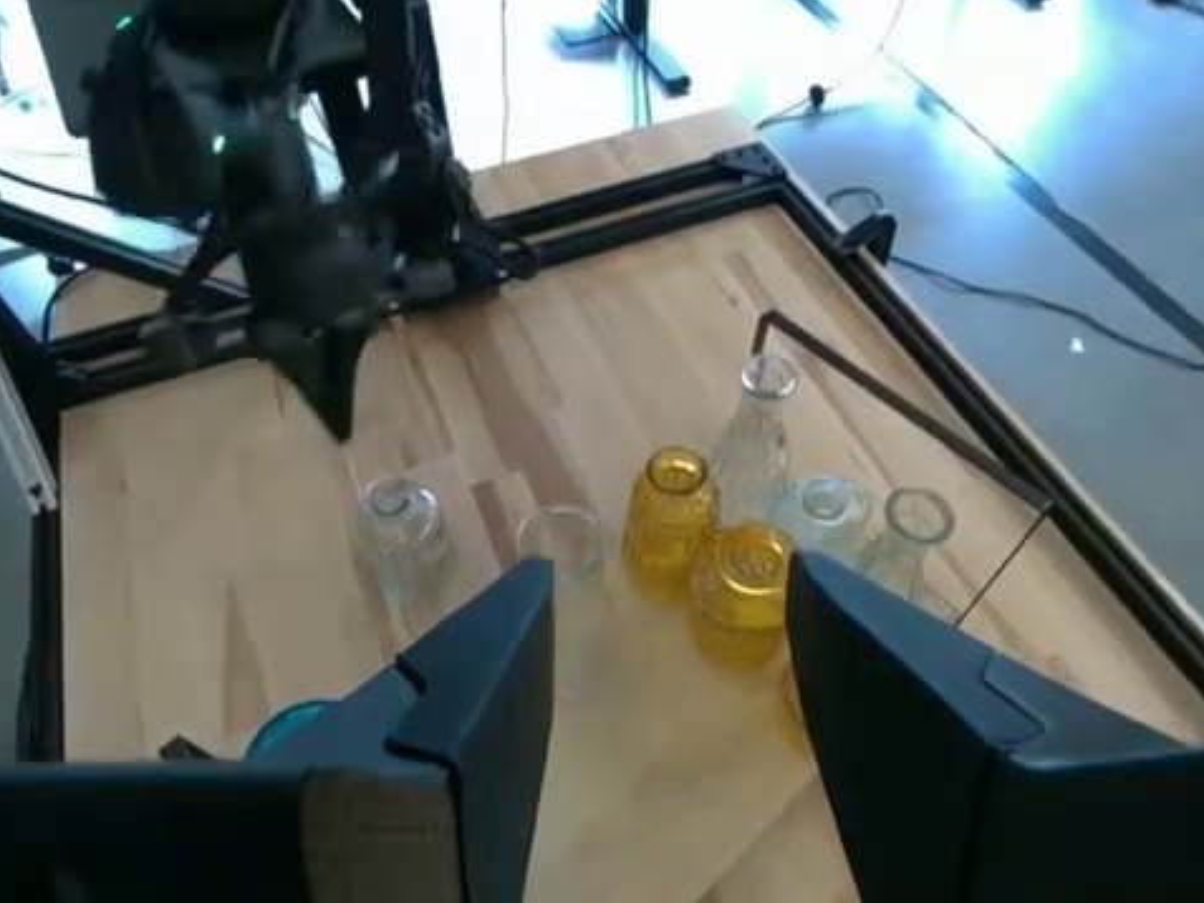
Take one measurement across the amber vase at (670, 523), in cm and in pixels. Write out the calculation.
True size ≈ 4.9 cm
Edge pixels: (630, 516), (709, 531)
Size in pixels = √((709 − 630)² + (531 − 516)²) = 80 px
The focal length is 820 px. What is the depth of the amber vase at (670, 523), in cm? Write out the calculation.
Depth = focal length × true size ÷ size in pixels = 820 × 4.9 ÷ 80 = 50.2 cm
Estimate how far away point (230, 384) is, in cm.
74.3
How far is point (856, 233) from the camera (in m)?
0.799
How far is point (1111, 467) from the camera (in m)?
1.692
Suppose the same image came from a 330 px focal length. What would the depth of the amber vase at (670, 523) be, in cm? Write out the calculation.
Depth = focal length × true size ÷ size in pixels = 330 × 4.9 ÷ 80 = 20.2 cm
